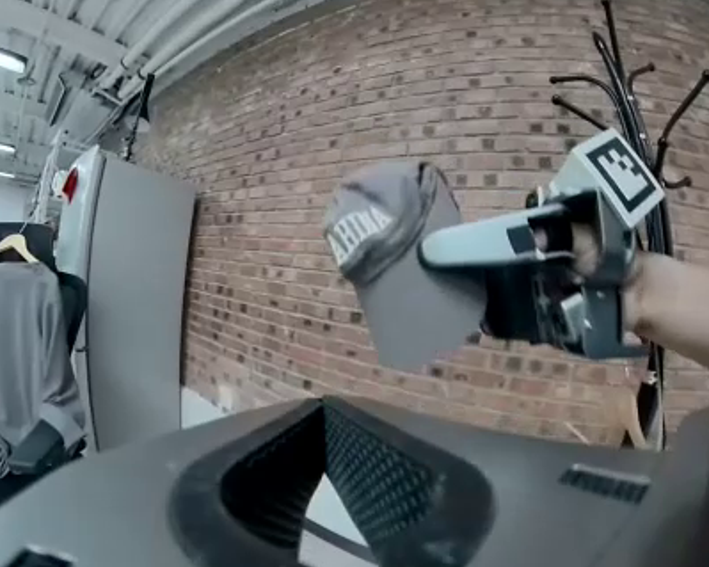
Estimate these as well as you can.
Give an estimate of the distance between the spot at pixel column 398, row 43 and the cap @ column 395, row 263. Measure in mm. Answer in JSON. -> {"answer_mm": 1179}
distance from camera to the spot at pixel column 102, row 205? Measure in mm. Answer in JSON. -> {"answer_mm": 791}
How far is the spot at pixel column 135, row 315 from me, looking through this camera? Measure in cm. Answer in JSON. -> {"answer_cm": 101}
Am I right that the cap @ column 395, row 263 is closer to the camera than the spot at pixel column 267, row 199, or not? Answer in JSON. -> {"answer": true}
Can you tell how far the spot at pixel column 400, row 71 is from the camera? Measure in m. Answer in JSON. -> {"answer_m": 0.86}
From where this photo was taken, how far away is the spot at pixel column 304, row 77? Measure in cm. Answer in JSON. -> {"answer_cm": 103}
